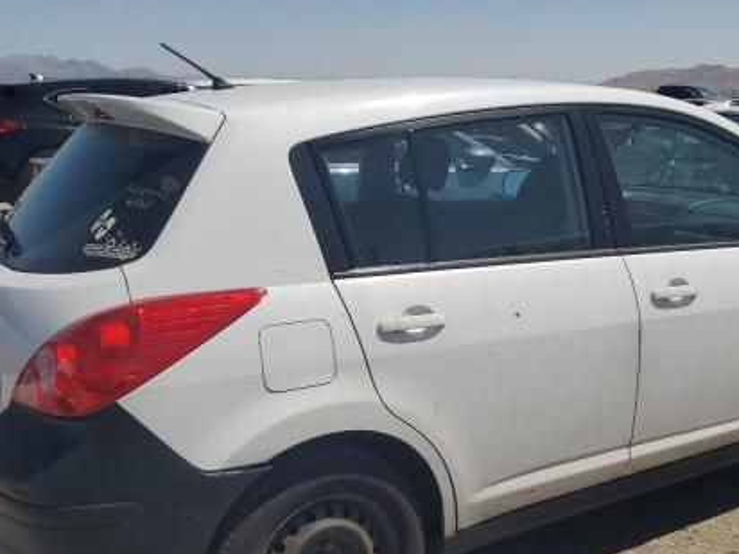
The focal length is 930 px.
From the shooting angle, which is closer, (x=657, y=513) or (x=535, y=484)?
(x=535, y=484)

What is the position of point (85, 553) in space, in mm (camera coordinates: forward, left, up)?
(2383, 717, -699)

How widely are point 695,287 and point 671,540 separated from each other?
104cm

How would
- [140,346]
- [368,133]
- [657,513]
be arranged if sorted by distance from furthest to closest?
[657,513]
[368,133]
[140,346]

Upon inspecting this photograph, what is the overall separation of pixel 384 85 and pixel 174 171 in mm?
832

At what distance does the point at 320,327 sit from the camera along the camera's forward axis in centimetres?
254

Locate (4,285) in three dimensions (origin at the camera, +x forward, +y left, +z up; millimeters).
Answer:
(2707, 1028, -27)

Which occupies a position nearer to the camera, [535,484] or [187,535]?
[187,535]

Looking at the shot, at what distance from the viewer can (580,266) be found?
9.92 ft

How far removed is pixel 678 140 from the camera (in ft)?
11.3

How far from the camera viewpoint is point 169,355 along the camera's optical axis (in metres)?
2.39

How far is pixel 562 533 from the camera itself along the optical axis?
3.62m

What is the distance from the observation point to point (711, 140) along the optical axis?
11.5ft

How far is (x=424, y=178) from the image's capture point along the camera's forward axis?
287 cm

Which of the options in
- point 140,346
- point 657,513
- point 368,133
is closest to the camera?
point 140,346

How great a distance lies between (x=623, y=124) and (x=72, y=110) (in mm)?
1901

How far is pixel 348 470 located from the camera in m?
2.63

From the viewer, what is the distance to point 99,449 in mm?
2346

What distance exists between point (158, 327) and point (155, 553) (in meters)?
0.59

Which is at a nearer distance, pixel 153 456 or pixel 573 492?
pixel 153 456

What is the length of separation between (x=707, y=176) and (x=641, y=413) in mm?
1013

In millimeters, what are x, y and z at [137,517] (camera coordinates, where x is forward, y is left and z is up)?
(2374, 585, -608)

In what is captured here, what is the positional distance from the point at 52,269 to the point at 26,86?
24.1 ft
